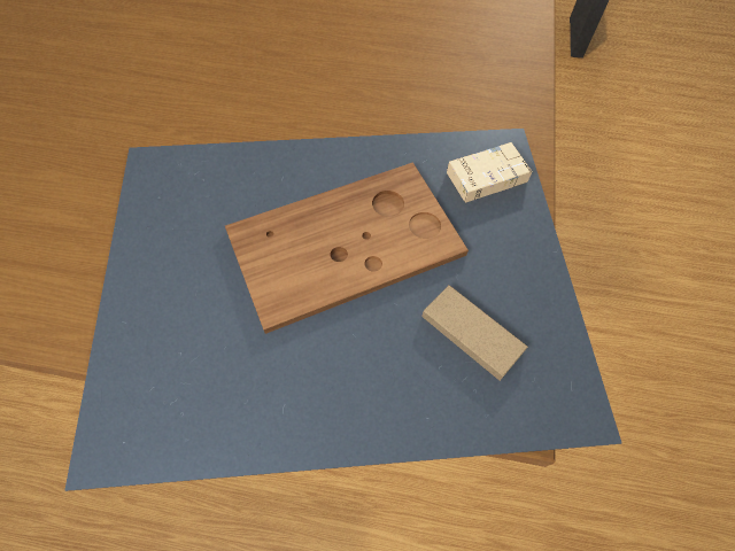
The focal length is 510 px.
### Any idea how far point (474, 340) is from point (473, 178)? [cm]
17.1

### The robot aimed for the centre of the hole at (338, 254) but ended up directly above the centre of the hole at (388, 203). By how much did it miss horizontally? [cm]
7.6

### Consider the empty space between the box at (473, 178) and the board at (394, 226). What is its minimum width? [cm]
2.9

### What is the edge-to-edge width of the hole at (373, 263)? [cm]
1.6

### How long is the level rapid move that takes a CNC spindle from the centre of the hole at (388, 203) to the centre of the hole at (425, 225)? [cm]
4.3

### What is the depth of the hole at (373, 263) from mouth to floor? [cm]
0.5

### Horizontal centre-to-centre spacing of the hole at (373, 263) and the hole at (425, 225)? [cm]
6.6

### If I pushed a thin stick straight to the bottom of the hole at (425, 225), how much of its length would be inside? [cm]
0.3

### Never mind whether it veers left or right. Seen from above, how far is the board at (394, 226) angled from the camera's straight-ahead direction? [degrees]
64

